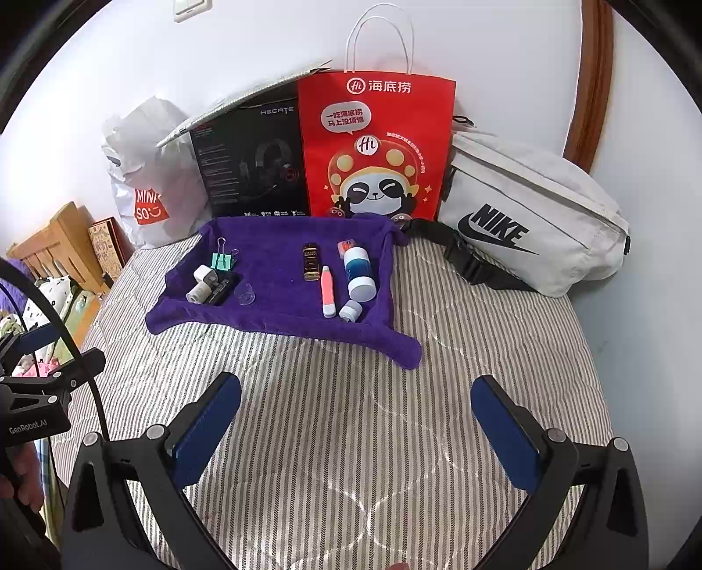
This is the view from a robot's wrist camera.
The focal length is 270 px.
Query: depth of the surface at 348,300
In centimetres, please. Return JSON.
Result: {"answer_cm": 36.1}
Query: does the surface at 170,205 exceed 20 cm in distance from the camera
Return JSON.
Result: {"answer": true}
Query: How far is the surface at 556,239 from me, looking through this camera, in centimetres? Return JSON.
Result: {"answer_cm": 30.4}
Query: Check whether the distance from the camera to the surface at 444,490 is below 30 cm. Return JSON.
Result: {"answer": true}
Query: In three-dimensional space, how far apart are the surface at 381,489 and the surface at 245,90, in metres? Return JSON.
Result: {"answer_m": 0.596}
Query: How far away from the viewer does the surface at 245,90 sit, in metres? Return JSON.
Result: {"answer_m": 0.332}
